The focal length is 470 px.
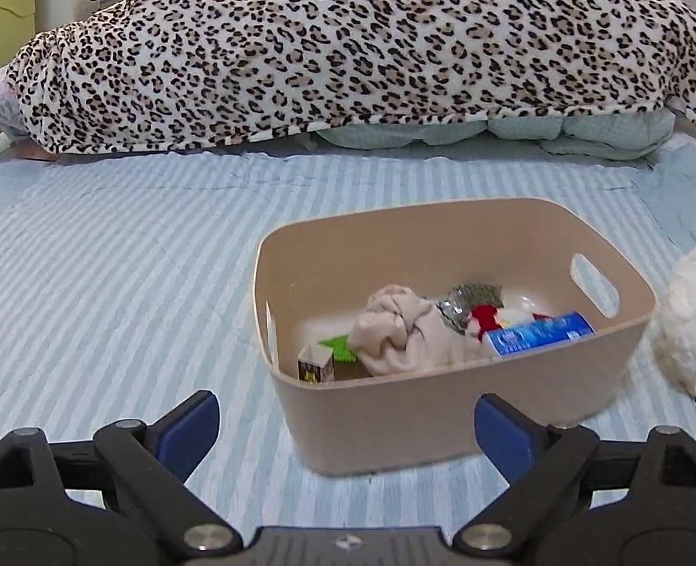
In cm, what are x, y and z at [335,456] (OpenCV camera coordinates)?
(-0.9, 12.0, 31.2)

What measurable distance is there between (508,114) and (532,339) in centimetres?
50.1

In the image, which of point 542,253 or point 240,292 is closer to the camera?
point 542,253

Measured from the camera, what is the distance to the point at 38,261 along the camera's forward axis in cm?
54.9

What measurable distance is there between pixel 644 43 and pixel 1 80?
4.104 ft

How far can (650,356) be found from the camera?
40.1cm

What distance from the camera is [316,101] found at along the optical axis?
73.1 centimetres

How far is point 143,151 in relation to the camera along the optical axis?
807mm

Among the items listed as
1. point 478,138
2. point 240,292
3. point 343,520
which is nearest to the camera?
point 343,520

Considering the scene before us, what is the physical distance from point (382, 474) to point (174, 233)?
42.3 cm

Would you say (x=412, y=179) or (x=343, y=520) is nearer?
(x=343, y=520)

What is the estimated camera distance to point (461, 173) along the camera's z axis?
2.384 ft

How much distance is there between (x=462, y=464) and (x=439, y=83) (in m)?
0.584

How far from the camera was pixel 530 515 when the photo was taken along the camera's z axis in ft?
0.208

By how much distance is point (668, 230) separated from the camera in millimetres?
594

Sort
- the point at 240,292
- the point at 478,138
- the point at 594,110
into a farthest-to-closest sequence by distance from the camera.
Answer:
1. the point at 478,138
2. the point at 594,110
3. the point at 240,292

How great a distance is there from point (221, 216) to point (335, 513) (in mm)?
445

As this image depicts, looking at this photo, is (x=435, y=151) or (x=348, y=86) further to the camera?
(x=435, y=151)

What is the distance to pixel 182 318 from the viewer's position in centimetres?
47.0

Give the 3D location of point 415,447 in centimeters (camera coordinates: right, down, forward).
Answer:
(4.7, 11.4, 31.4)

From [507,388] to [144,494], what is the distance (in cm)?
25.8

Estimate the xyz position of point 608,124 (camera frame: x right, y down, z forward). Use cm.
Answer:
(45.7, -27.9, 70.7)

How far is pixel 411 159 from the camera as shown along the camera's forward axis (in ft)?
2.526
